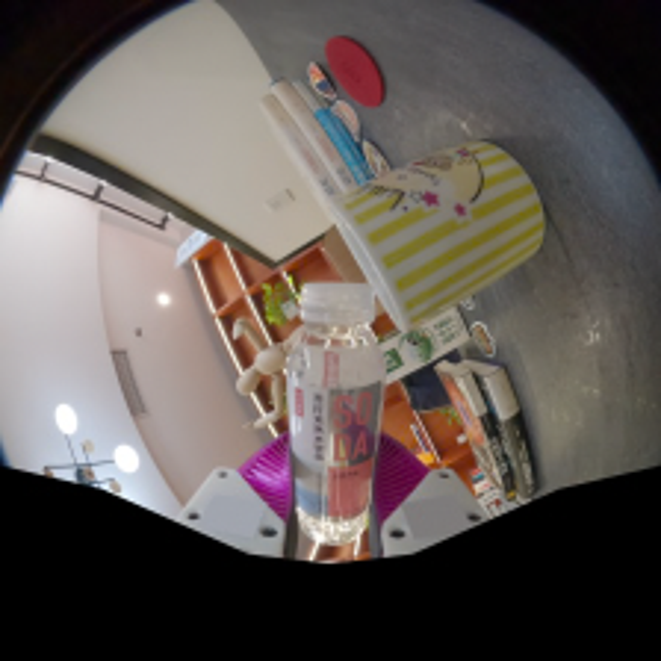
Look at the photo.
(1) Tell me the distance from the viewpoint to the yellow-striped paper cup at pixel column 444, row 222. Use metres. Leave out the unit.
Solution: 0.085
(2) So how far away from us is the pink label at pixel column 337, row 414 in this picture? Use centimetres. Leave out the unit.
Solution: 9.0
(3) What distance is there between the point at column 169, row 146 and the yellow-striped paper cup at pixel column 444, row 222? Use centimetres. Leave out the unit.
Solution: 62.8
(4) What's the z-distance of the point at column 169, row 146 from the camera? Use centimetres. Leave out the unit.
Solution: 37.3
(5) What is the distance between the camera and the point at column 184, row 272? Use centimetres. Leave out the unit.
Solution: 256.6
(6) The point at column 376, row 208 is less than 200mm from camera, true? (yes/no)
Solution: Yes.
